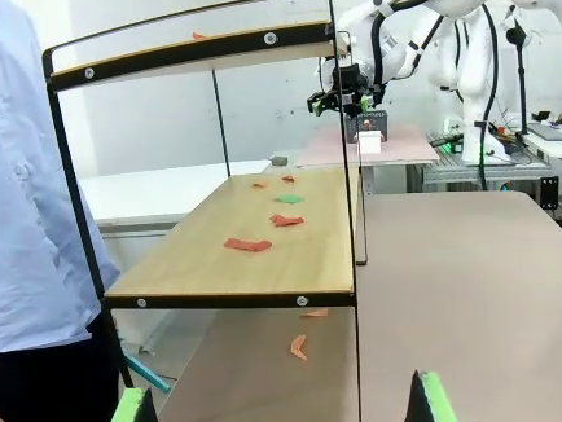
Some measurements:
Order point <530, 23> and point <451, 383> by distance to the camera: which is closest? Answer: point <451, 383>
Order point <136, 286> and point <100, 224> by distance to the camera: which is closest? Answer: point <136, 286>
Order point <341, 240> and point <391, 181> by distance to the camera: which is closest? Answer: point <341, 240>
